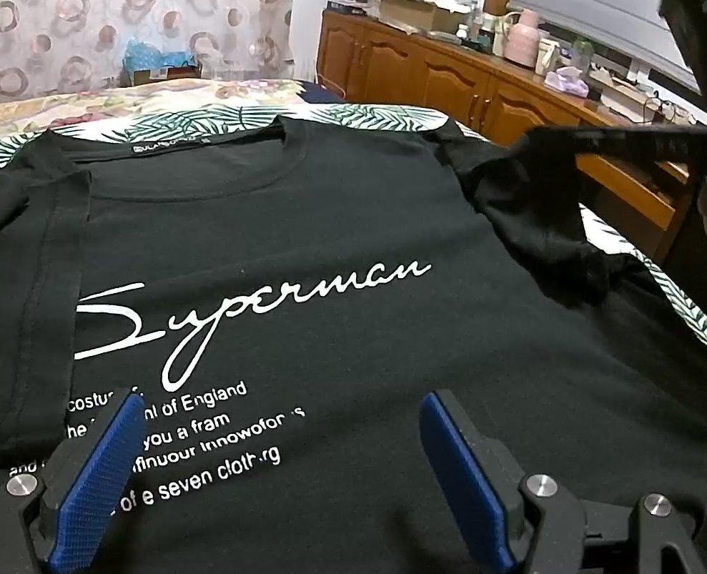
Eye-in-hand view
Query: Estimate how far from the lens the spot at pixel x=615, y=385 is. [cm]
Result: Its depth is about 19.2 cm.
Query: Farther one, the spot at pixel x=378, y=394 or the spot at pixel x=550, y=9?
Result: Probably the spot at pixel x=550, y=9.
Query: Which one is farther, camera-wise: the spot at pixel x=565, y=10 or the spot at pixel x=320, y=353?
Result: I think the spot at pixel x=565, y=10.
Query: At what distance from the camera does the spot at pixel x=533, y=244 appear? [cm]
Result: It's 26.1 cm away.
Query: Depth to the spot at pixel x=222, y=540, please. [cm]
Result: Close to 10.9 cm.
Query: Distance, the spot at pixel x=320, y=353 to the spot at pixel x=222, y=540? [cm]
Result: Roughly 8.4 cm.
